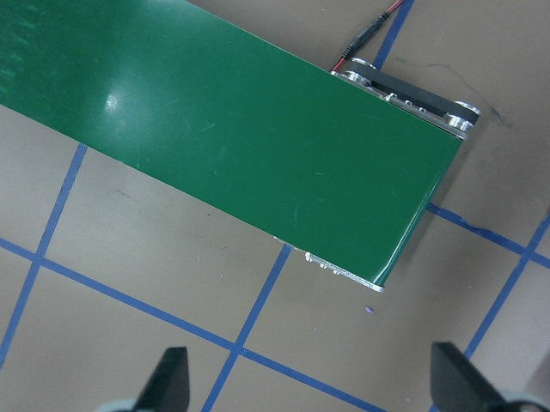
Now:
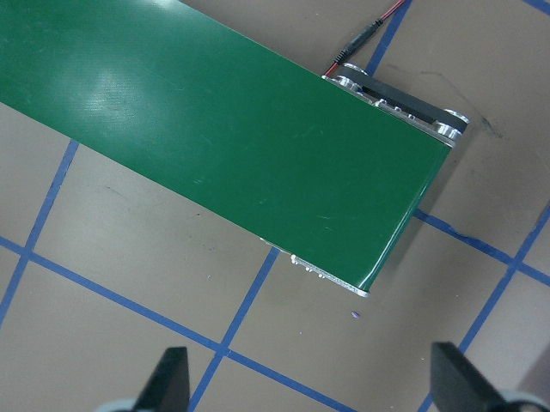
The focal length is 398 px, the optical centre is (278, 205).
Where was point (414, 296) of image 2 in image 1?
[427, 289]
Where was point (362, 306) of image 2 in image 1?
[376, 301]
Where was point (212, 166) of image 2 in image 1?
[224, 166]
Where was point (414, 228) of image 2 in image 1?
[426, 221]
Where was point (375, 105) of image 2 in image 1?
[386, 99]
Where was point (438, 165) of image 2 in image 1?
[450, 157]
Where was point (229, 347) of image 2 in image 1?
[244, 346]
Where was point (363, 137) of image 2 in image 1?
[375, 132]
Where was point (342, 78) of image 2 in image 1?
[351, 73]
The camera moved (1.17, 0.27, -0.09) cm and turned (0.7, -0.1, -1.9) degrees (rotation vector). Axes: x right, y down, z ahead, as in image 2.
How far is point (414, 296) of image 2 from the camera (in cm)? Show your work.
Same point in image 1: (427, 289)
Lens distortion: small
With the camera's turn undone = (427, 289) rotated by (-0.7, 0.1, 1.9) degrees = (425, 299)
Disparity in x = 425 - 414 = 11 px
Pixels from centre = 425 - 278 = 147 px
Depth = (focal length * move right - pixels from centre * move ahead) / disparity = (398 * 1.17 - 147 * (-0.09)) / 11 = (465.66 - (-13.23)) / 11 = 478.89 / 11 = 43.5 cm
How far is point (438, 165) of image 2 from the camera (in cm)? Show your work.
Same point in image 1: (450, 157)
Lens distortion: small
With the camera's turn undone = (450, 157) rotated by (-0.7, 0.1, 1.9) degrees = (452, 168)
Disparity in x = 452 - 438 = 14 px
Pixels from centre = 452 - 278 = 174 px
Depth = (focal length * move right - pixels from centre * move ahead) / disparity = (398 * 1.17 - 174 * (-0.09)) / 14 = (465.66 - (-15.66)) / 14 = 481.32 / 14 = 34.4 cm
